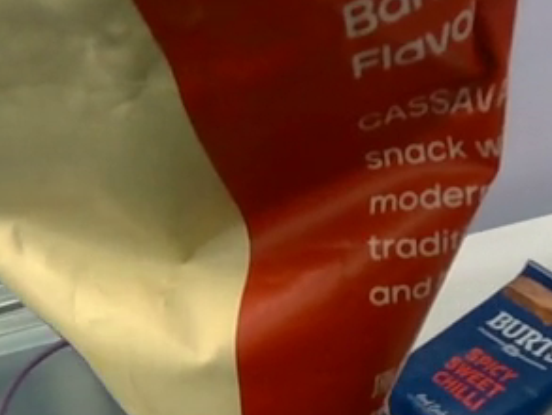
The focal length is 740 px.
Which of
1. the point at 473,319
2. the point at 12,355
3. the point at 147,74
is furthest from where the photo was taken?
the point at 12,355

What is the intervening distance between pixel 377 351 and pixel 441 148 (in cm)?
2.2

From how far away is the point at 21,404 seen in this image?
0.786 m

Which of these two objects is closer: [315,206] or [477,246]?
[315,206]

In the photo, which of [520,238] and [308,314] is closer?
[308,314]

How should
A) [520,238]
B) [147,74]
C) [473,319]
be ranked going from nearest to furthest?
[147,74], [473,319], [520,238]

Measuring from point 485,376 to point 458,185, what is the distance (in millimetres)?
530

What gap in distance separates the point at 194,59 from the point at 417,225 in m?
0.027

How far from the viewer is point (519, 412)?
1.737ft

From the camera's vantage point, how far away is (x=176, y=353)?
7.5 cm

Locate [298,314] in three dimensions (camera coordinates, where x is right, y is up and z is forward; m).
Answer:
(0.002, -0.011, 0.073)

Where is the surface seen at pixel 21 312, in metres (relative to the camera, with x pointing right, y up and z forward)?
(-0.333, -0.138, 0.958)

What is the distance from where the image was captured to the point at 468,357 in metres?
0.591

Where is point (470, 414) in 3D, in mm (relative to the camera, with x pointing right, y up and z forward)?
(146, -155, 542)

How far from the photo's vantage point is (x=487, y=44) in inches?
2.81

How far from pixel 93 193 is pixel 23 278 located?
15 mm

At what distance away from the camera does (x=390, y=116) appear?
0.071 metres

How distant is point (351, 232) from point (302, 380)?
16 mm

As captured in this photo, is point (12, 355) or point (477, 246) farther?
point (12, 355)

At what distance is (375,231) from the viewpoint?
73 millimetres

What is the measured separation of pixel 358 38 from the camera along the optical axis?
0.217ft

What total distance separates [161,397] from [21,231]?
0.076 feet

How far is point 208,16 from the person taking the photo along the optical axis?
6.3cm
